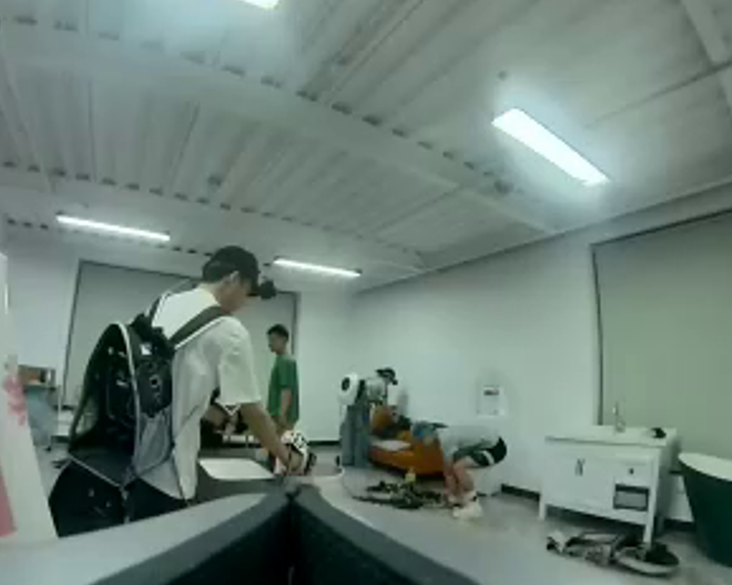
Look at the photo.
What's the distance to point (269,244) from the camera position (meters)? -> 4.71
What's the distance to point (517,69) from the camera position (meters)? -> 1.97
What's the distance to point (631,388) from the camera position (meters)? -> 3.10
What's the distance to point (350,16) from the camera position (meters)? -> 1.64
